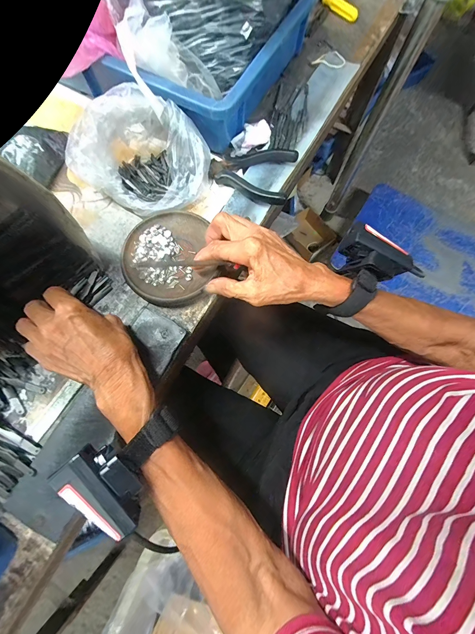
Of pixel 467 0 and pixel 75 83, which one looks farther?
pixel 467 0

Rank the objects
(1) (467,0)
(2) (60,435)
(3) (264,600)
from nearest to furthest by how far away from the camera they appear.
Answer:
(3) (264,600) → (2) (60,435) → (1) (467,0)

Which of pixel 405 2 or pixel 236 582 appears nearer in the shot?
pixel 236 582

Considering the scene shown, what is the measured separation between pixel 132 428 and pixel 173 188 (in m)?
0.271

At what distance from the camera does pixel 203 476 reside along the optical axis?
9.12 inches

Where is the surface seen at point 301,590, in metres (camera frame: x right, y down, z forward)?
(0.048, 0.204, 0.207)

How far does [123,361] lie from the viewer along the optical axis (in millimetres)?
239

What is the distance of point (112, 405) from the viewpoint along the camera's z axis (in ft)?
0.763

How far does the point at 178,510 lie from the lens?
0.702ft

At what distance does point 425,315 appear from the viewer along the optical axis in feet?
0.952

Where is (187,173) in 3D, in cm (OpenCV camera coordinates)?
(-6.1, -17.5, 33.8)

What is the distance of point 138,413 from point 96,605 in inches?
34.58

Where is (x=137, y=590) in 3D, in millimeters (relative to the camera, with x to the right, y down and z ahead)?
(-173, 470, 477)

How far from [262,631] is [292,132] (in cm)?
49.4

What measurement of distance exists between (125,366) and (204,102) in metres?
0.290

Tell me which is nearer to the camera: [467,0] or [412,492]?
[412,492]

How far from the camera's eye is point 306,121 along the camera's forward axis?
1.249 ft

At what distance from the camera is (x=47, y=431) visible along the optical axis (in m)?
0.273

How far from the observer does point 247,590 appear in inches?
7.60

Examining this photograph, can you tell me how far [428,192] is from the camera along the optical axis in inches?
45.46

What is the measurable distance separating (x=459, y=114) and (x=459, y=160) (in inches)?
12.01

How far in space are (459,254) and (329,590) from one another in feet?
3.505

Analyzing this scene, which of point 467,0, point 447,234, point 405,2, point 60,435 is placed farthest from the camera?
point 467,0
